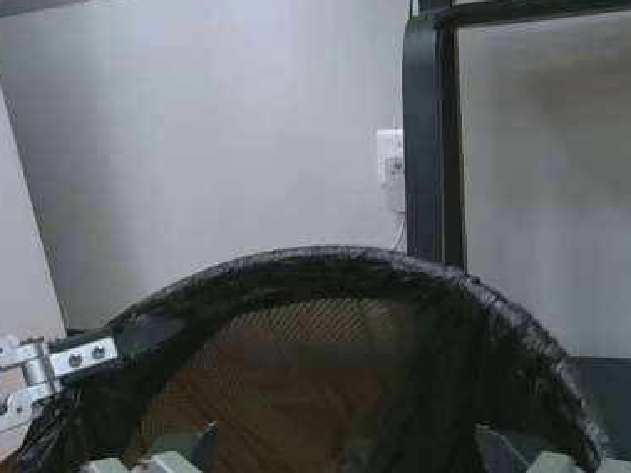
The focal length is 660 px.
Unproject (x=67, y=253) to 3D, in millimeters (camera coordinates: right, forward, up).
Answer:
(-504, 1337, -36)

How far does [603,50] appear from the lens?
0.889 m

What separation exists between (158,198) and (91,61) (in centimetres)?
26.3

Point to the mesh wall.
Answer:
(342, 388)

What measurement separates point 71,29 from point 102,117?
157 millimetres

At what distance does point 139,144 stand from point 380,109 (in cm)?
45.4

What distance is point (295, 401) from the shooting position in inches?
13.43

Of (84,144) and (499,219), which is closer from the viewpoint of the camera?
(499,219)

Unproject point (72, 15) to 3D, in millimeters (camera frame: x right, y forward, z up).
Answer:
(-420, 1170, 381)

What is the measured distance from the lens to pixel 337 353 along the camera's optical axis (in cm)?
32.7

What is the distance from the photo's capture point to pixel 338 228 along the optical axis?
3.618ft

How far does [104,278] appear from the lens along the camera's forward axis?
4.347ft

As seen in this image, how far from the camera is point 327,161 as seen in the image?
107.6cm

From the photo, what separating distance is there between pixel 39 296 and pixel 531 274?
30.05 inches

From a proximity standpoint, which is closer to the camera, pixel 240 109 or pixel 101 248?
pixel 240 109

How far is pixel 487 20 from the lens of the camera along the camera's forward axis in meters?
0.664

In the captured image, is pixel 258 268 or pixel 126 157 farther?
pixel 126 157

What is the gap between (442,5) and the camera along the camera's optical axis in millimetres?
806
